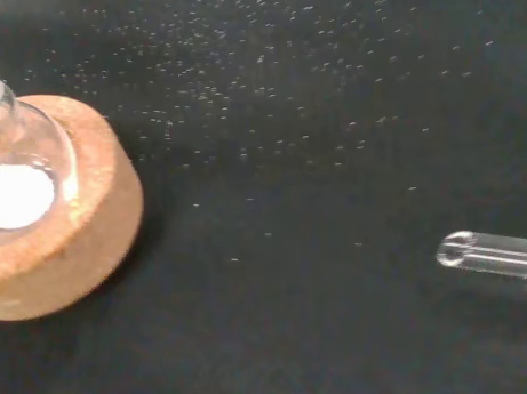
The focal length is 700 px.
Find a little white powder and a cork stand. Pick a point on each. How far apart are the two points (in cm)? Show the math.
Little white powder: at (8, 197), depth ≈ 22.8 cm
Cork stand: at (26, 279), depth ≈ 22.2 cm
Difference across the image ≈ 2.7 cm
Depth difference = 22.8 - 22.2 = 0.6 cm
Distance = √(difference across the image² + depth difference²) = √(2.7² + 0.6²) = 2.8 cm
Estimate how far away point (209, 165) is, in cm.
27.1
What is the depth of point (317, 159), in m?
0.265
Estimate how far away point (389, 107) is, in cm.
27.6
